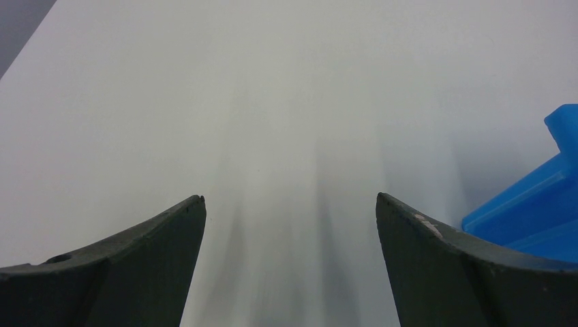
Query: Is the surface at (286, 220) in excess of 9 centimetres from the lens? Return JSON.
Result: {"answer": true}
Query: the depth at the surface at (432, 164), in centimetres? Return JSON.
Result: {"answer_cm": 22.9}
Query: I want to know how far the surface at (418, 45) is from the camera. Report lengths in centimetres. Return JSON.
Result: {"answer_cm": 29.6}
Query: How far is the surface at (265, 209) from where the picture was taken, in centimetres? Return JSON.
Result: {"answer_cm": 21.0}
Query: Work out how far the surface at (65, 183) is from the camera's viewpoint. Report lengths in centimetres. Return JSON.
Result: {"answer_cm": 21.7}
Query: Is it the case that the surface at (532, 238) is closer to the camera than the surface at (183, 157)? Return JSON.
Result: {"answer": true}
